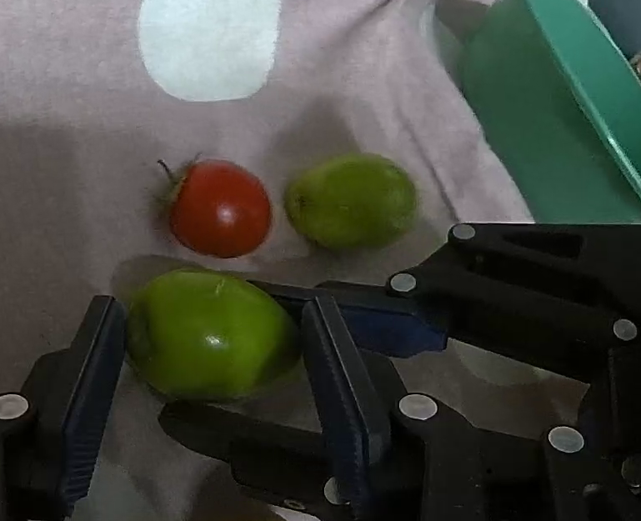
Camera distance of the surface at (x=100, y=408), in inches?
3.5 in
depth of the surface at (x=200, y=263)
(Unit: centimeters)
15.6 cm
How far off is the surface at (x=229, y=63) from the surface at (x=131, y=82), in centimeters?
4.4 cm
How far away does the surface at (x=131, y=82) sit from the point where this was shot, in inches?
6.5 in
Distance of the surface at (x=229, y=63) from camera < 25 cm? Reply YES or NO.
YES
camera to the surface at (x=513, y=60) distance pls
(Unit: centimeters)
24.9 cm
